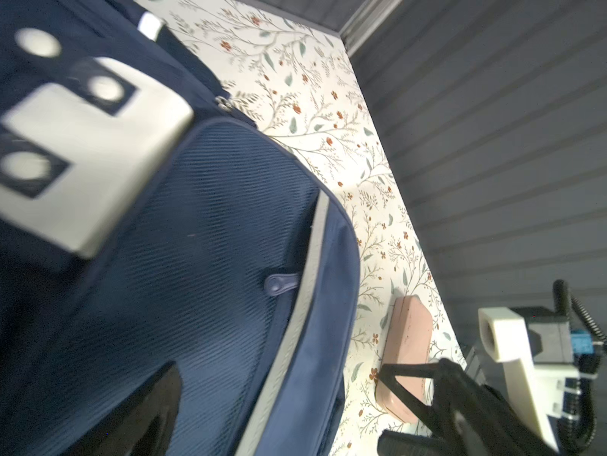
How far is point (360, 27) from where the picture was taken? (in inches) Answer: 23.0 inches
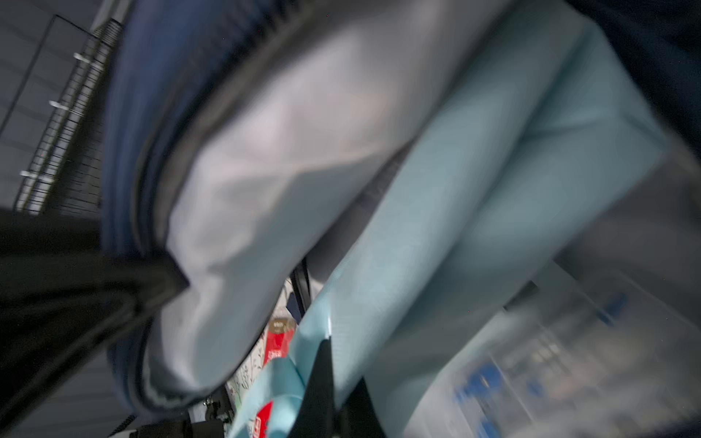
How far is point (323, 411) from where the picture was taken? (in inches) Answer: 2.4 inches
